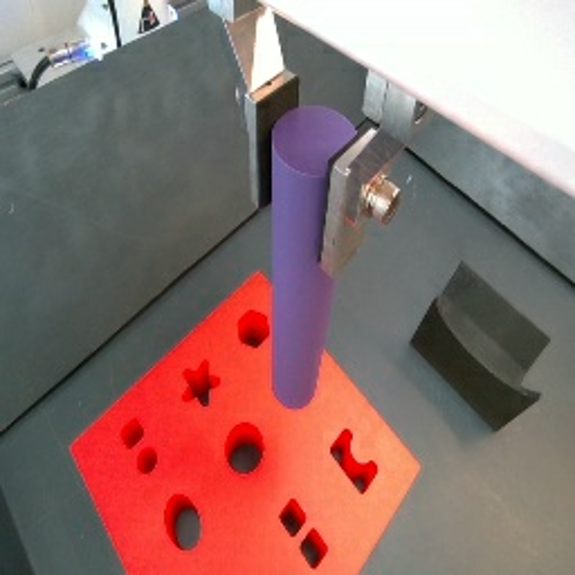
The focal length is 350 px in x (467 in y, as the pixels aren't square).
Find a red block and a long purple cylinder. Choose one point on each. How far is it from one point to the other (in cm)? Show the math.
Red block: at (227, 531), depth ≈ 29.3 cm
Long purple cylinder: at (297, 270), depth ≈ 16.0 cm
Gap across the image ≈ 16.6 cm
Depth gap = 29.3 - 16.0 = 13.3 cm
Straight-line distance = √(gap across the image² + depth gap²) = √(16.6² + 13.3²) = 21.3 cm
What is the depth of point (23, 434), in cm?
36.4
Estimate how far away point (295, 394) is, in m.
0.238
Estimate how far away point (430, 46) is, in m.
0.068
